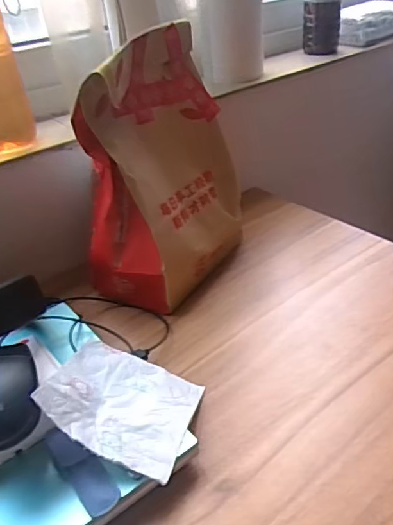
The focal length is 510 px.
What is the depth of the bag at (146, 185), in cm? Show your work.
Edge pixels: (137, 35), (173, 311)
Physical span ≈ 31.2 cm
Span in the image = √((173 − 137)² + (311 − 35)²) = 278 px
Distance = focal length × physical span ÷ span in the image = 510 × 31.2 ÷ 278 = 57.2 cm
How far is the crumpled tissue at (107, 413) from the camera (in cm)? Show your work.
Edge pixels: (40, 383), (181, 448)
Physical span ≈ 12.7 cm
Span in the image = √((181 − 40)² + (448 − 383)²) = 155 px
Distance = focal length × physical span ÷ span in the image = 510 × 12.7 ÷ 155 = 41.8 cm
